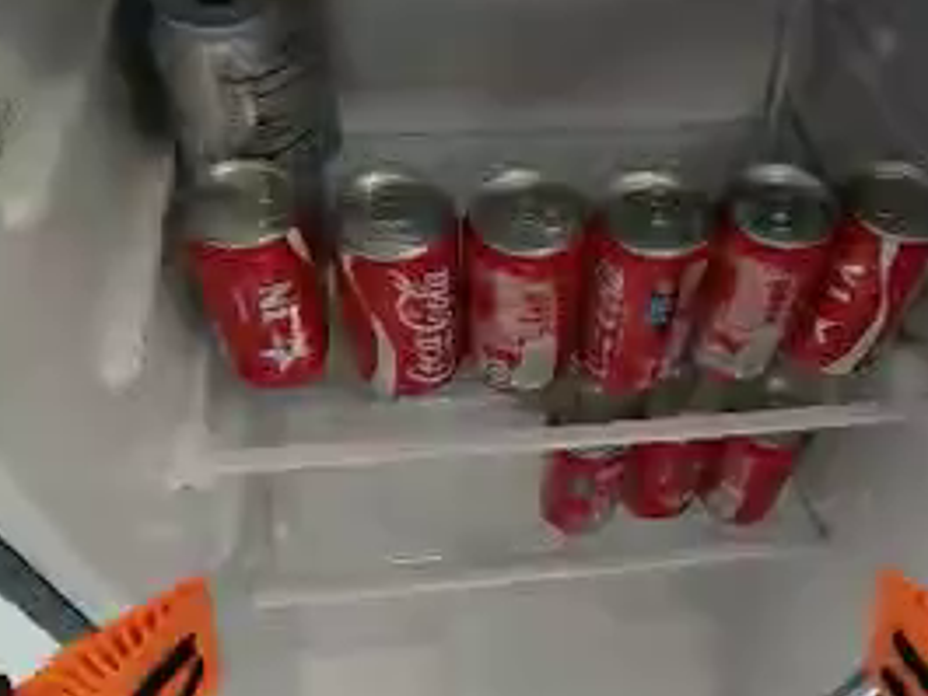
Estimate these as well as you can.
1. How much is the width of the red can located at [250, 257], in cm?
5.1 centimetres or so.
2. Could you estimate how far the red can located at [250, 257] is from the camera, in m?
0.348 metres from the camera.
